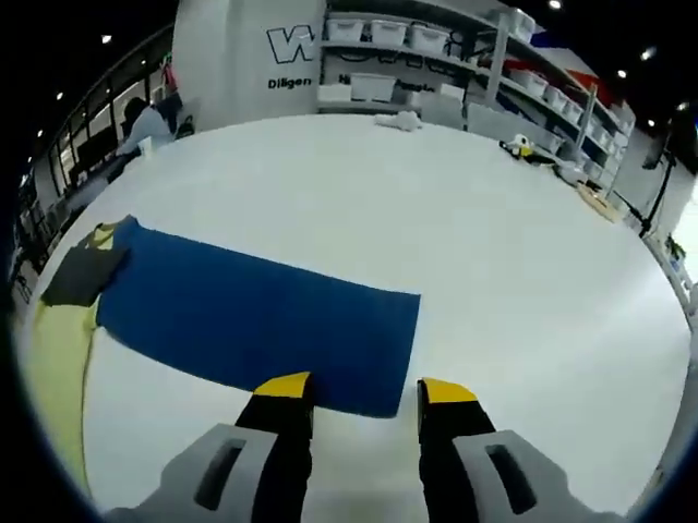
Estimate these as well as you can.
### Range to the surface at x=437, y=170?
36.1 cm

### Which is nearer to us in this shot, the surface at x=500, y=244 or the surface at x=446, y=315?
the surface at x=446, y=315

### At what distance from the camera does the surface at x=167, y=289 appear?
15.0 cm

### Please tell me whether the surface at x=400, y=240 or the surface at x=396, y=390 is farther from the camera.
the surface at x=400, y=240

